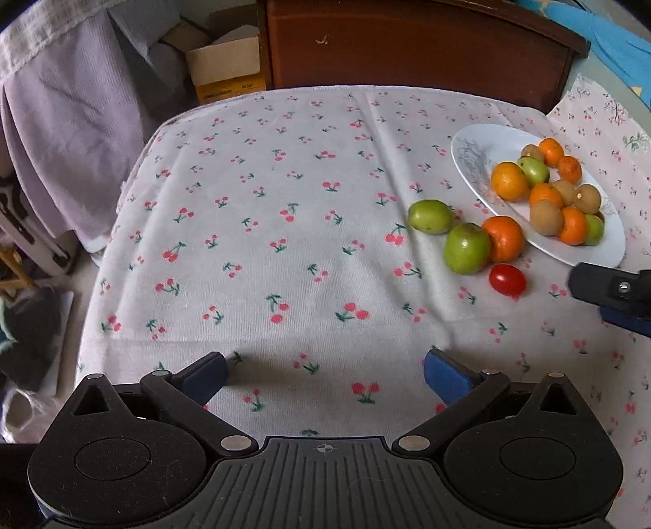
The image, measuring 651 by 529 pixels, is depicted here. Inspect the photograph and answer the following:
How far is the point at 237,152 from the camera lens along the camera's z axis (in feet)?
0.86

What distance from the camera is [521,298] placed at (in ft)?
0.57

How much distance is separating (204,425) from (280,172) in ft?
0.71

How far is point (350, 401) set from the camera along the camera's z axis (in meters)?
0.14

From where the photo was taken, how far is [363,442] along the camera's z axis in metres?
0.06

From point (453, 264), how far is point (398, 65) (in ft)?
0.99

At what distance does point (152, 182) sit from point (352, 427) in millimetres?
263

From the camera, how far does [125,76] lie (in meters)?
0.30

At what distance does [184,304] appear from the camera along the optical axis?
17.3cm

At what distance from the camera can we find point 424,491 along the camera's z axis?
0.04 meters

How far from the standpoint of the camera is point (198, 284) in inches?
7.12

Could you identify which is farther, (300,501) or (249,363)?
(249,363)

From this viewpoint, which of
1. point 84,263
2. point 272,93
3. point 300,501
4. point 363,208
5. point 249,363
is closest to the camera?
point 300,501

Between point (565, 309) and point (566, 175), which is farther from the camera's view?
point (566, 175)

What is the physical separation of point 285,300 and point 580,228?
226 mm

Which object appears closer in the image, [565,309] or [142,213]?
[565,309]

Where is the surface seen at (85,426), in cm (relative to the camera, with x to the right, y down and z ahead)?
(-6.0, 3.6, 5.1)

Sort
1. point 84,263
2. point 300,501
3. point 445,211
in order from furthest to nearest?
point 84,263, point 445,211, point 300,501

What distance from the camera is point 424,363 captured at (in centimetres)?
14.3

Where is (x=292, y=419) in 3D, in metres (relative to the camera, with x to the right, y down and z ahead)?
(-0.017, 0.068, 0.138)

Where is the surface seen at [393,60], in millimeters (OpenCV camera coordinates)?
(85, -281, 306)

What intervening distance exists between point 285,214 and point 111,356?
0.508 ft

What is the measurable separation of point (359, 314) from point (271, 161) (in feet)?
0.54
